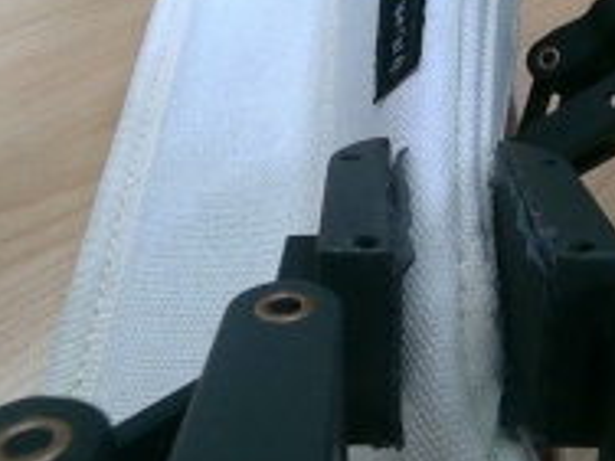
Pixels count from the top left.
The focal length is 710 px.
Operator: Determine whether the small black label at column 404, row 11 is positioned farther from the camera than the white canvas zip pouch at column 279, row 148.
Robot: No.
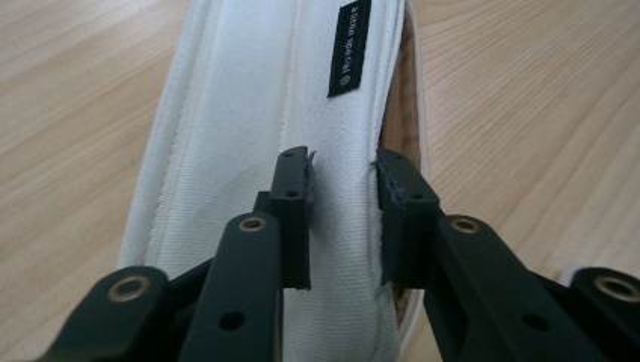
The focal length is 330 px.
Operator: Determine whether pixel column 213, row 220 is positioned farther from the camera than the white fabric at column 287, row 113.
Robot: No.
